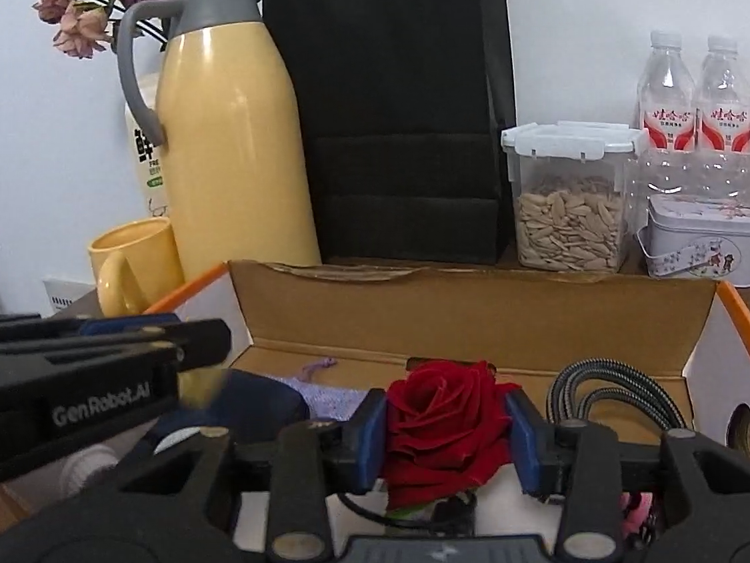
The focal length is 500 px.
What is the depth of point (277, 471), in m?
0.08
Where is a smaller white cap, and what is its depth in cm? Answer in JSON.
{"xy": [662, 38], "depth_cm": 41.5}
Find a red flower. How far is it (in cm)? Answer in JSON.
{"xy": [447, 420], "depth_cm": 12.6}
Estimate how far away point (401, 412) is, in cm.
12.9
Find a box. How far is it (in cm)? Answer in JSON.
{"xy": [569, 170], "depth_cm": 39.8}
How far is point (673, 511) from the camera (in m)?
0.07
